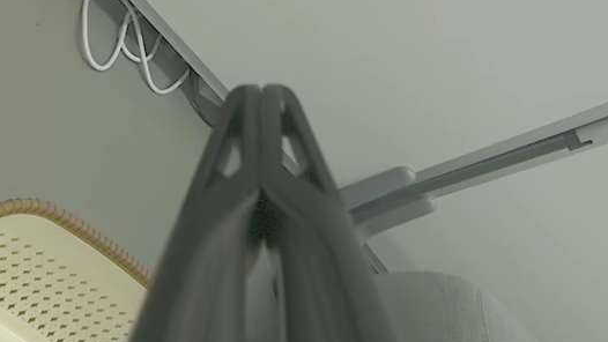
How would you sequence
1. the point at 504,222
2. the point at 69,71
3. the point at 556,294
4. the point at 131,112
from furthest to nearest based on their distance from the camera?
the point at 556,294
the point at 504,222
the point at 131,112
the point at 69,71

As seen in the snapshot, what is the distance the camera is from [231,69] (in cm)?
83.4

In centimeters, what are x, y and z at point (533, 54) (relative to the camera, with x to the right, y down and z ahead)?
(31.4, -15.8, 76.8)

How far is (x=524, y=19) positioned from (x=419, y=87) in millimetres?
173

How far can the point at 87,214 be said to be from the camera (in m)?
0.666

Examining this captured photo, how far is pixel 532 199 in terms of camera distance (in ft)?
3.194

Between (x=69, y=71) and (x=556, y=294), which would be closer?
(x=69, y=71)

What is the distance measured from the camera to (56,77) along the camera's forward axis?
682mm

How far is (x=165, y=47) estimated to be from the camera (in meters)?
0.890

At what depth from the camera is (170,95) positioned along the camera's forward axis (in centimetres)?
86.2

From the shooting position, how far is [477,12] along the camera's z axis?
72.7 centimetres

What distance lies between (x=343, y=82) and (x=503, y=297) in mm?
597

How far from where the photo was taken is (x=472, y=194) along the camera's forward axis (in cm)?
98.4

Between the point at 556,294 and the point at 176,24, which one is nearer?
the point at 176,24

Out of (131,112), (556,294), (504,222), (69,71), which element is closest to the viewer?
(69,71)

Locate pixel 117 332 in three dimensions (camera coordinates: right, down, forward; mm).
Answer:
(-172, 147, 547)

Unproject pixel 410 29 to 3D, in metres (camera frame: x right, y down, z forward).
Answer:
(0.147, -0.192, 0.756)

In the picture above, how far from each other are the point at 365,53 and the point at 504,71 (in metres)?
0.195

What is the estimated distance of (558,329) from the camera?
1.221 metres

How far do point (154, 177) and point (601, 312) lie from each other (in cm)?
89.8

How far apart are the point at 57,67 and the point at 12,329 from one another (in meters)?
0.316

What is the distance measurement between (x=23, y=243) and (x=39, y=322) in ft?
0.377
